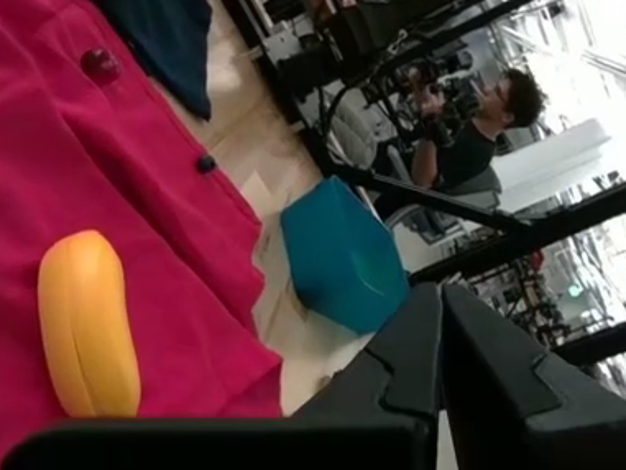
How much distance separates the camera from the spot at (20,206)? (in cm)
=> 27.2 cm
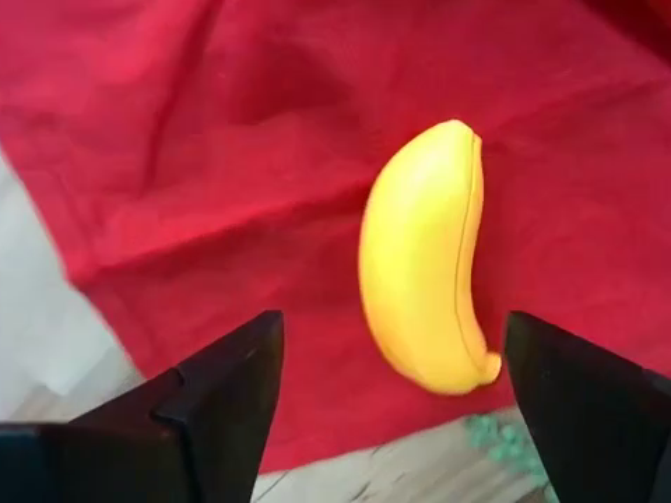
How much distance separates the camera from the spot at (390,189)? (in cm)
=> 13.5 cm
